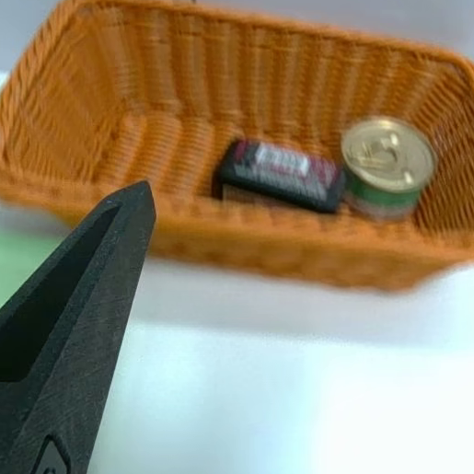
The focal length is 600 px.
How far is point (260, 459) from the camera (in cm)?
30.9
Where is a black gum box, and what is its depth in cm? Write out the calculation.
Pixel: (266, 174)
Endpoints: (217, 167), (344, 183)
Size in the image = √((344 − 217)² + (183 − 167)²) = 128 px
True size ≈ 7.8 cm
Distance from the camera = focal length × true size / size in the image = 600 × 7.8 / 128 = 36.6 cm
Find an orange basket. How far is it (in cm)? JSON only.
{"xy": [156, 77], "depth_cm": 43.5}
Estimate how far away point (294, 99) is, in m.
0.448
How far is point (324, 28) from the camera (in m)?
0.423
